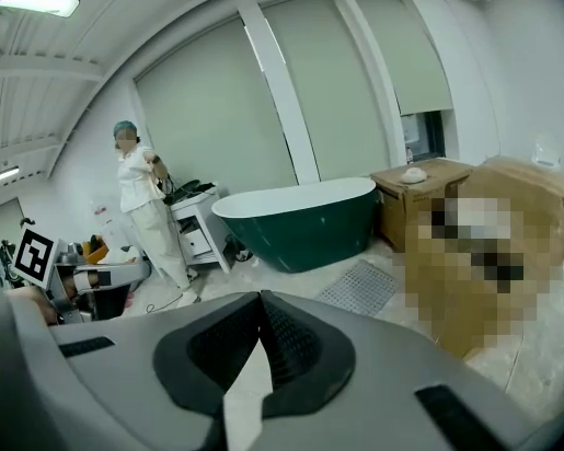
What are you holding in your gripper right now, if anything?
I'm not holding anything; there's nothing between my fingers.
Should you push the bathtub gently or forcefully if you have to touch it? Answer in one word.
Gently
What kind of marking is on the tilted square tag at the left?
A black-and-white blocky code pattern
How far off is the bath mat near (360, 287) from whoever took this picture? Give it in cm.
102 cm
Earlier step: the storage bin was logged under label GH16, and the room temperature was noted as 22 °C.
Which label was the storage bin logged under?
The storage bin was logged under label GH16.
